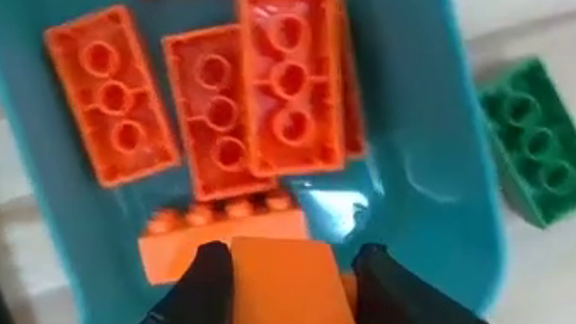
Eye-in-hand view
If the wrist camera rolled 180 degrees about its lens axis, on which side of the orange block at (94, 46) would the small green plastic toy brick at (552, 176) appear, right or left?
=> left
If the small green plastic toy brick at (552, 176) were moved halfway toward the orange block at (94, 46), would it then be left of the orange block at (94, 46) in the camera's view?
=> no
